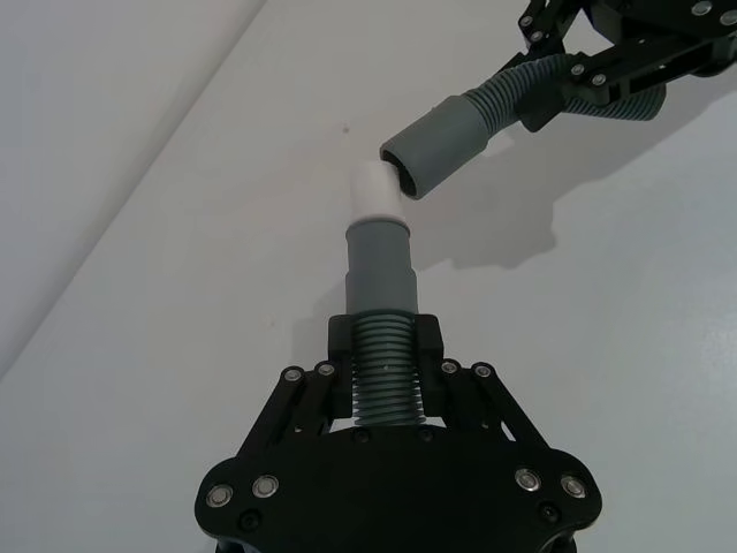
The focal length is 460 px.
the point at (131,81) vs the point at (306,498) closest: The point at (306,498).
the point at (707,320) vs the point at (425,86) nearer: The point at (707,320).
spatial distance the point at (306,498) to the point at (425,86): 362 mm.
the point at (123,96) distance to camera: 399 mm.
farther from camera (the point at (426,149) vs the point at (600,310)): The point at (600,310).
